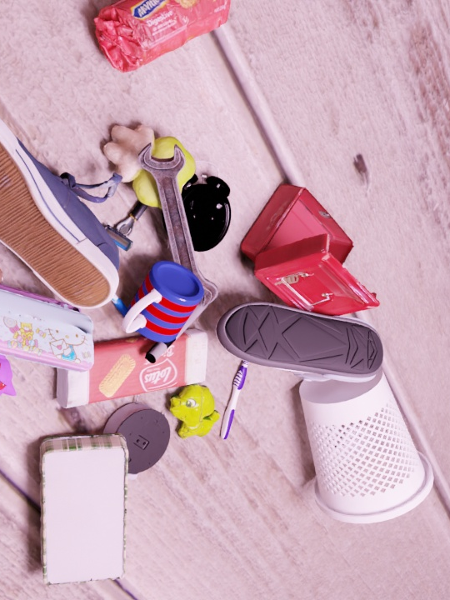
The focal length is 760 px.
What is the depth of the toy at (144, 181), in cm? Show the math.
Edges: (125, 126), (179, 192)
True span: about 10.5 cm
Span in the image = sqrt((179 - 125)^2 + (192 - 126)^2) = 85 px
Distance from the camera = focal length * true span / span in the image = 760 * 10.5 / 85 = 93.9 cm
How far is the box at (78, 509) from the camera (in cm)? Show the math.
Edges: (83, 435), (83, 581)
True span: about 19.5 cm
Span in the image = 581 - 435 = 146 px
Distance from the camera = focal length * true span / span in the image = 760 * 19.5 / 146 = 101.5 cm
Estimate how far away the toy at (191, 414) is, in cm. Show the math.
Edges: (185, 386), (203, 436)
True span: about 7.8 cm
Span in the image = sqrt((203 - 185)^2 + (436 - 386)^2) = 53 px
Distance from the camera = focal length * true span / span in the image = 760 * 7.8 / 53 = 111.8 cm
